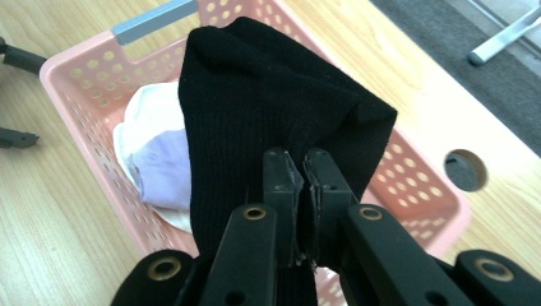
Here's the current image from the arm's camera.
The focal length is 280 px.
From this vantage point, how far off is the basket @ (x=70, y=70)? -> 9.0 in
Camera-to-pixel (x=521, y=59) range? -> 44.0 in
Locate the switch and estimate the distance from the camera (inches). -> Not in this picture
